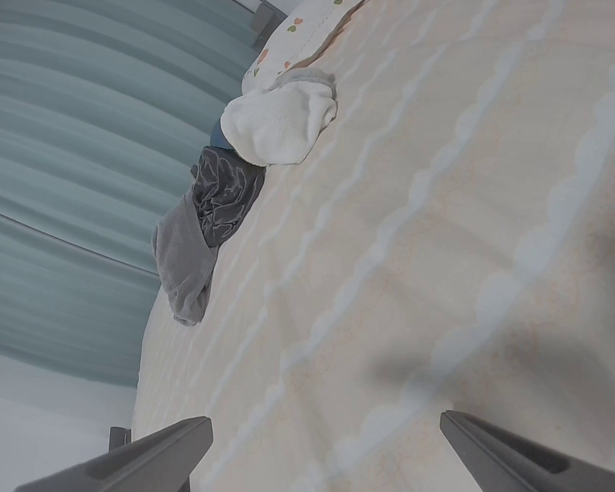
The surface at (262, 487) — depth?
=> Roughly 13.7 centimetres.
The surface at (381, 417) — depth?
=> Roughly 10.2 centimetres.
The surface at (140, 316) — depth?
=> Roughly 173.0 centimetres.
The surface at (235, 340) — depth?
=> Roughly 26.4 centimetres.
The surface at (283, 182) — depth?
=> Roughly 32.8 centimetres.
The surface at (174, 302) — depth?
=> Roughly 39.6 centimetres.
